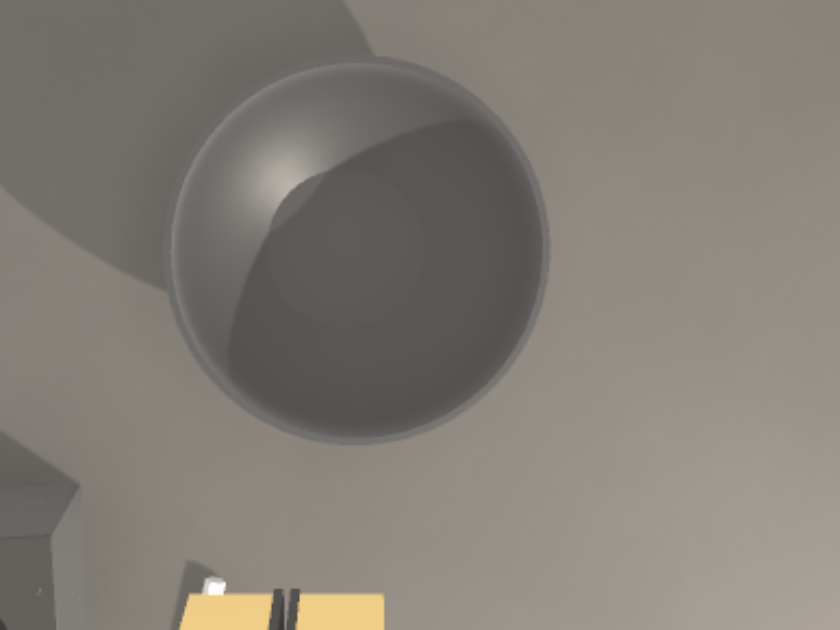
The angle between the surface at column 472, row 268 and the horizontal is 46°.
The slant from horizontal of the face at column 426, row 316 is 40°.
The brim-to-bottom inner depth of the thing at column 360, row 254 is 4 centimeters.
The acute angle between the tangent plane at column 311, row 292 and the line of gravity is 90°.
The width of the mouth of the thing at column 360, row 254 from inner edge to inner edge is 11 centimeters.
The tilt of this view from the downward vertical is 11°.
